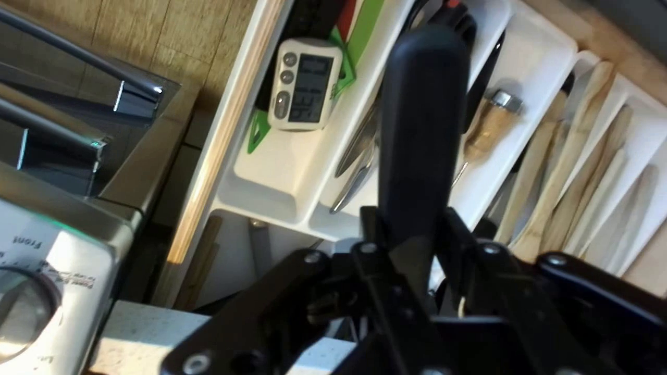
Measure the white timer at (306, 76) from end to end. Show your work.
True span ≈ 8.4 cm
Edges: (298, 130), (312, 38)
Span in the image = √((312 - 298)² + (130 - 38)²) = 93 px
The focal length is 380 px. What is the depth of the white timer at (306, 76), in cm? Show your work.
Distance = focal length · true span / span in the image = 380 · 8.4 / 93 = 34.3 cm
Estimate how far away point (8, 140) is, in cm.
30.7
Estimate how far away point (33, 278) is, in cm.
21.3
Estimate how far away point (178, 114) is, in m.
0.63
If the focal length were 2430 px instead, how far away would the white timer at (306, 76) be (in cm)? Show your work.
Distance = focal length · true span / span in the image = 2430 · 8.4 / 93 = 219.5 cm
